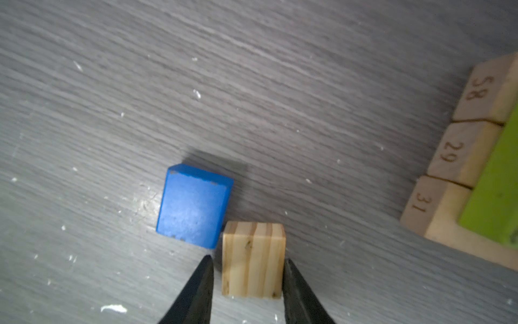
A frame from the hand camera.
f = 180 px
(1) Find: distance between gripper tips and the blue cube at (x=193, y=204). Answer in cm. Format: JSON
Solution: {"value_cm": 4.3}
(2) Relative to the gripper's current aim, how far over and up or down is the tan cube at (x=252, y=258) in cm? Format: JSON Count right and down as positive.
Solution: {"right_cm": 0.2, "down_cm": -1.4}
